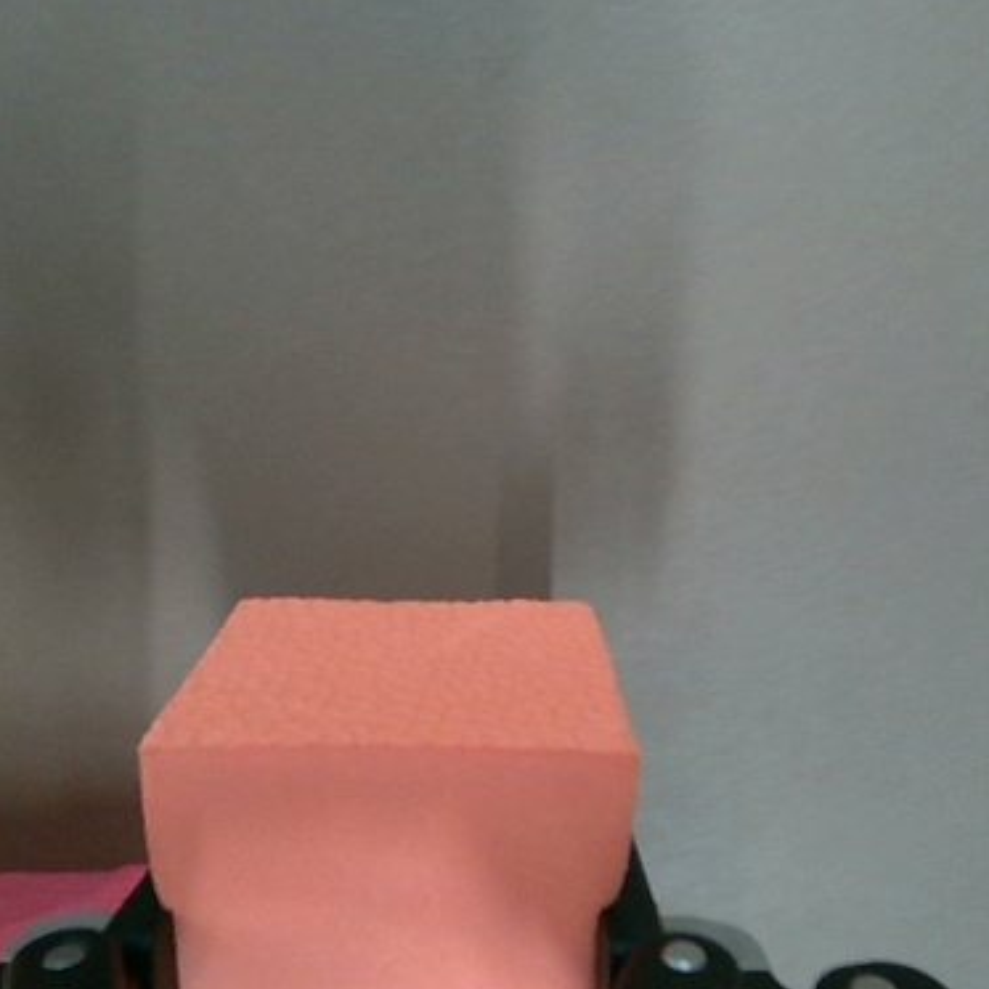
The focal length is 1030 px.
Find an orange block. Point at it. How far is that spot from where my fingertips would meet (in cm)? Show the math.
Where the fingertips would meet: pixel (405, 901), depth: about 16.4 cm
Orange block: pixel (393, 786), depth: about 12.0 cm
Forward = object depth - fingertip depth = 12.0 - 16.4 = -4.4 cm
Right of the fingertips: about 0.1 cm
Down from the fingertips: about -3.0 cm
Distance = sqrt(forward^2 + right^2 + down^2) = sqrt((-4.4)^2 + 0.1^2 + (-3.0)^2) = 5.3 cm
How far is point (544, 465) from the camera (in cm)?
20.4
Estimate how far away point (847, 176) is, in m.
0.192
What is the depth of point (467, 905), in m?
0.124
